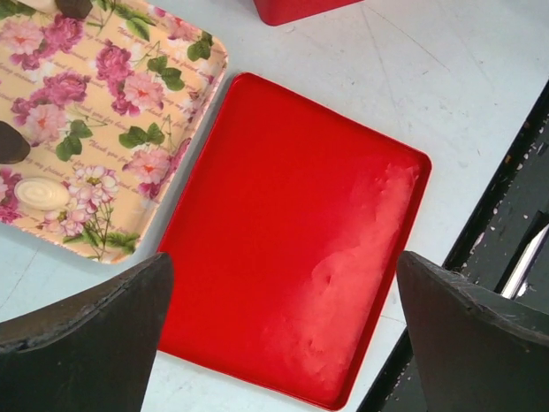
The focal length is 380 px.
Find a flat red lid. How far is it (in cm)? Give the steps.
Location: (266, 177)
Opposite edges: (233, 377), (333, 111)
Size in the image = √((333 − 233)² + (377 − 111)²) = 284 px
True size ≈ 25.3 cm
Depth = focal length × true size / size in the image = 380 × 25.3 / 284 = 33.9 cm
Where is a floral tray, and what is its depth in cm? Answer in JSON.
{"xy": [89, 53], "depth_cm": 32.4}
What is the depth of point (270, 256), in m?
0.34
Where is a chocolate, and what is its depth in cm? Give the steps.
Location: (4, 142)
Opposite edges: (6, 123), (6, 164)
Size in the image = 164 − 123 = 41 px
True size ≈ 3.1 cm
Depth = focal length × true size / size in the image = 380 × 3.1 / 41 = 28.7 cm
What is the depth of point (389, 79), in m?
0.37
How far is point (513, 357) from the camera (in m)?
0.07
